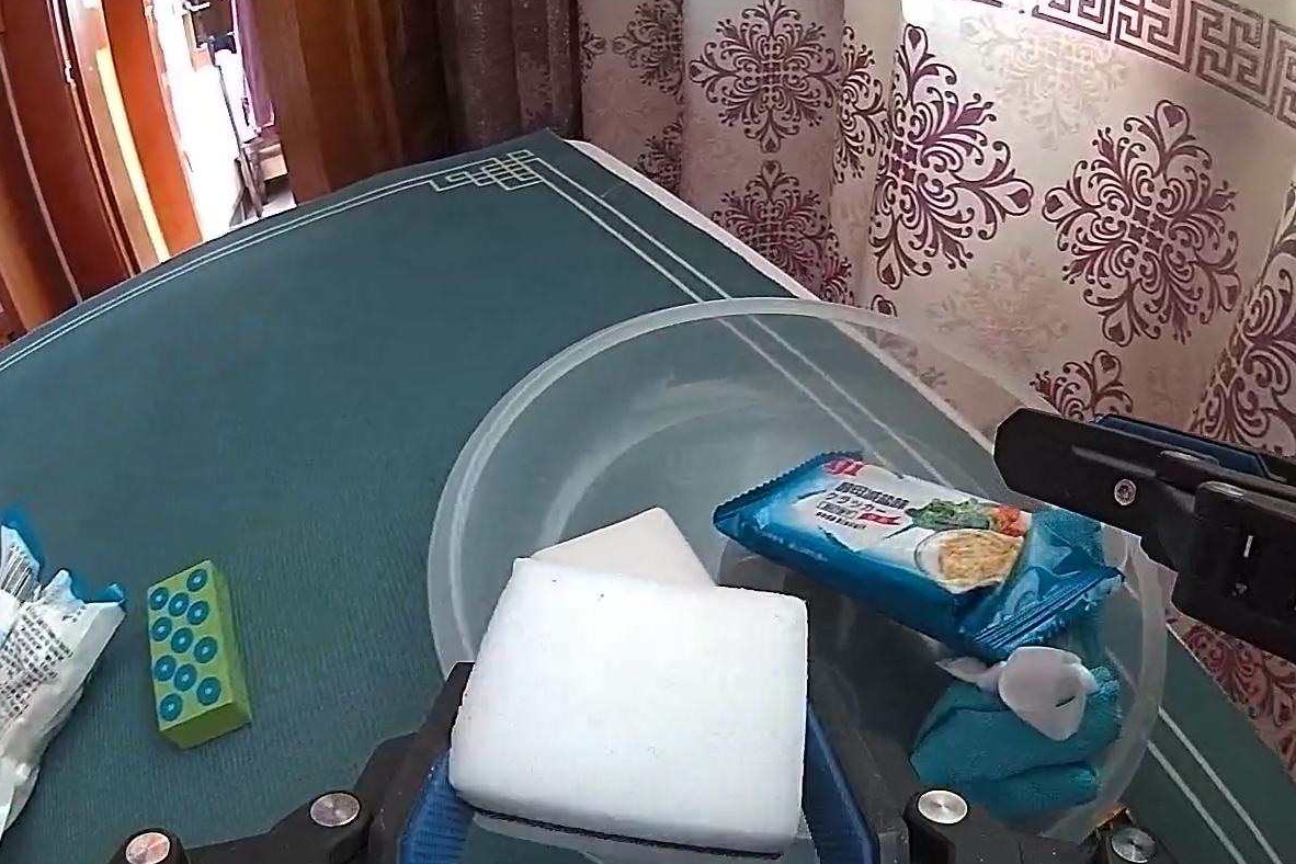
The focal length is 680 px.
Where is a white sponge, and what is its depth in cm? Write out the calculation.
Location: (629, 707)
Endpoints: (468, 683), (804, 731)
Apparent size = sqrt((804 - 468)^2 + (731 - 683)^2) = 339 px
Real size ≈ 5.1 cm
Distance from the camera = focal length * real size / apparent size = 680 * 5.1 / 339 = 10.2 cm
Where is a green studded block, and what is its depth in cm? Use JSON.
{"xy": [197, 668], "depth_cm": 17.2}
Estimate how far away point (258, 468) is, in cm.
24.9
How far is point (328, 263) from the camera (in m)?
0.36
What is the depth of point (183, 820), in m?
0.15
